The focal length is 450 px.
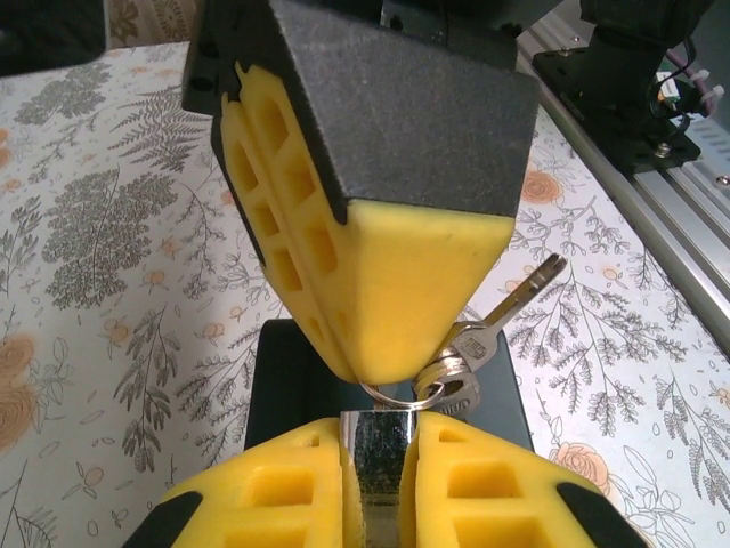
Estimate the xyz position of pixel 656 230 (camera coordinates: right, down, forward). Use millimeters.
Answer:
(215, -33, 328)

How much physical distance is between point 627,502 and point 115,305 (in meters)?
0.33

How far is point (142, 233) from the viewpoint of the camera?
0.35 meters

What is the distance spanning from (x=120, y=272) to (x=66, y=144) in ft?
0.65

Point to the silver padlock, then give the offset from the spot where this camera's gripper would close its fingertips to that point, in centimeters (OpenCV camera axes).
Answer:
(378, 448), offset (0.0, -0.4, -1.6)

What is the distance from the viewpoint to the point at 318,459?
72 millimetres

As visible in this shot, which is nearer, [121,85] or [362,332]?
[362,332]

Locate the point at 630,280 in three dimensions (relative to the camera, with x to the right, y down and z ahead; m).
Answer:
(0.178, 0.004, 0.300)

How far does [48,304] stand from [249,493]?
0.32m

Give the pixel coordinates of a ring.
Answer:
(399,396)

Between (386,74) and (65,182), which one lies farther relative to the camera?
(65,182)

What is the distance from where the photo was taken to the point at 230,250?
0.33 m

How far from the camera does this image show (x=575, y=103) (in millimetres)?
421

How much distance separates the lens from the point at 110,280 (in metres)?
0.32

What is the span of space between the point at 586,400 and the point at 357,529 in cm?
21.8

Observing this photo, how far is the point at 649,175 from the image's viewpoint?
0.36 meters

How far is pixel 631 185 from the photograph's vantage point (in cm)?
35.9

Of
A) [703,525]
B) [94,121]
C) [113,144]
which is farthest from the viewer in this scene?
[94,121]

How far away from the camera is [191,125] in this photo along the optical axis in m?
0.44
